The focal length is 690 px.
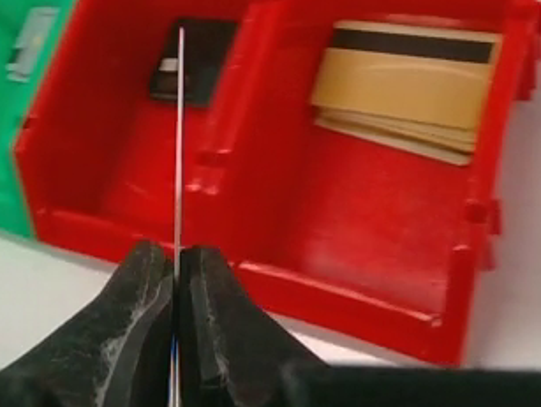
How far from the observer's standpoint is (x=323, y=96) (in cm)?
37.2

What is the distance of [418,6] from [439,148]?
72mm

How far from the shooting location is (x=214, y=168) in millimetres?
318

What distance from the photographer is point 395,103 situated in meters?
0.358

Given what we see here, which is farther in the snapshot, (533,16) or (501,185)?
(501,185)

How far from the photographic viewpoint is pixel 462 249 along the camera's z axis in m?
0.277

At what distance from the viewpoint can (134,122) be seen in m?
0.433

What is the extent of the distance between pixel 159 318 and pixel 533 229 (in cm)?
27.8

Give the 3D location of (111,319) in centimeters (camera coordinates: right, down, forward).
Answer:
(-2.2, 1.6, 9.6)

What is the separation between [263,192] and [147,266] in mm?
228

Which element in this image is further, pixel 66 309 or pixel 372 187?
pixel 66 309

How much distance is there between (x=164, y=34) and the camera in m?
0.440

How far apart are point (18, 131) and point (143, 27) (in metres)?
0.110

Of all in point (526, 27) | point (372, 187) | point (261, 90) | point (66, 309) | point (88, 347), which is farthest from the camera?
point (66, 309)

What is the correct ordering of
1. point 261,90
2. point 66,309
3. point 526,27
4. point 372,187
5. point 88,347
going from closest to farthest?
point 88,347 < point 526,27 < point 261,90 < point 372,187 < point 66,309

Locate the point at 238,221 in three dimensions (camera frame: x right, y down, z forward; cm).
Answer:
(-1.6, 0.8, 33.3)

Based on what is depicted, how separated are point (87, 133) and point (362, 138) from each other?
0.526 ft

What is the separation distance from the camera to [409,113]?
1.163 ft

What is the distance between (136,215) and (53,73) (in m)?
0.097

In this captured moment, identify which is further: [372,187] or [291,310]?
[372,187]

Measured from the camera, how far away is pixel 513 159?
35.5cm

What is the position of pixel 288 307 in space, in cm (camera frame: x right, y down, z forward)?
(0.7, 4.9, 33.2)

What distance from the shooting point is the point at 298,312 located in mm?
331
